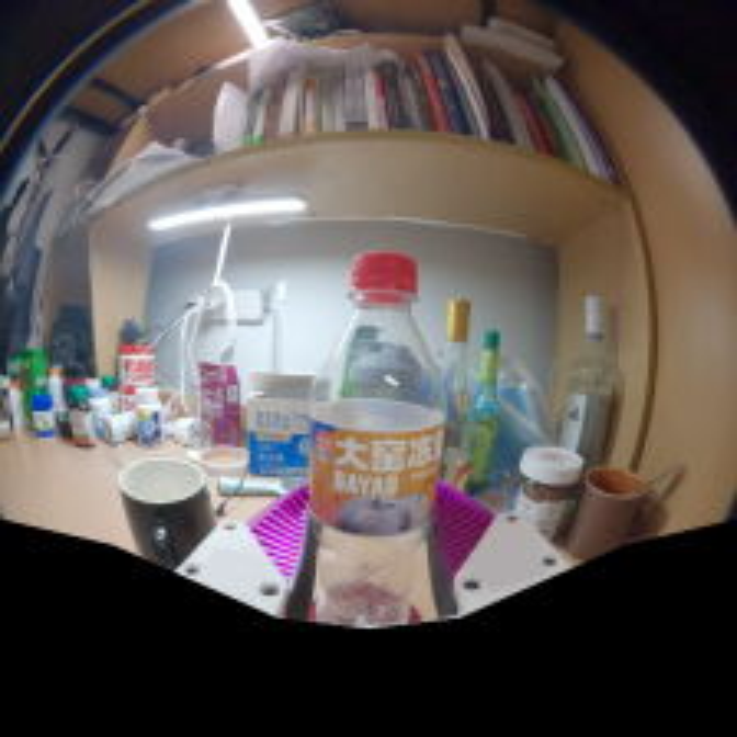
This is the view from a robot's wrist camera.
Q: Quick sanity check: the dark mug located at (x=166, y=508) more than 30 centimeters out from the camera? Yes or no?
A: No
Q: Pixel (x=202, y=370) vs the jar located at (x=551, y=485): is the first one farther from the camera? Yes or no?
A: Yes
